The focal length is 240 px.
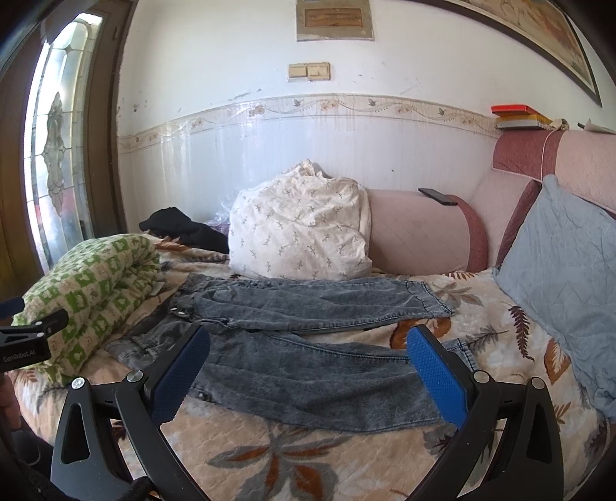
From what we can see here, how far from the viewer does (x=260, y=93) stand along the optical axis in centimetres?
80.1

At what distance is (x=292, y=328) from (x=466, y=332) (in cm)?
35.5

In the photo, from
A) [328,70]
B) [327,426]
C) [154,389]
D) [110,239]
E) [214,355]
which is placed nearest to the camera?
[154,389]

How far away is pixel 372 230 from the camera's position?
0.663m

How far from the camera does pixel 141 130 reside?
2.983 ft

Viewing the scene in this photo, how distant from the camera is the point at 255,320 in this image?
0.431 m

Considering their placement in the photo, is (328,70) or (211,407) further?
(328,70)

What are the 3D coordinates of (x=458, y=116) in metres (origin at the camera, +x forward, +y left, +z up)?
(0.704, -0.637, 0.584)

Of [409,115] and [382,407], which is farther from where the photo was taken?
[409,115]

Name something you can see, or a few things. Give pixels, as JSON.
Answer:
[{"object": "green blanket", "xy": [92, 285]}]

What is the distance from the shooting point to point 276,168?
91.5cm

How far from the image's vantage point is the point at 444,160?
79.1 centimetres

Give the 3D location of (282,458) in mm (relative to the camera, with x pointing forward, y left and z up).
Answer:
(203, 29, -239)

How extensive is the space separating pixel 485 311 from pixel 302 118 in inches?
35.39

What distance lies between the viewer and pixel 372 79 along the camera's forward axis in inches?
28.31

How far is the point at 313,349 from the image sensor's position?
1.210ft

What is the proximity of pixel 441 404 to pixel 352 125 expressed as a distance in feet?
3.093

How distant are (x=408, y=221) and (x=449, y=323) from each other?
34.5 centimetres
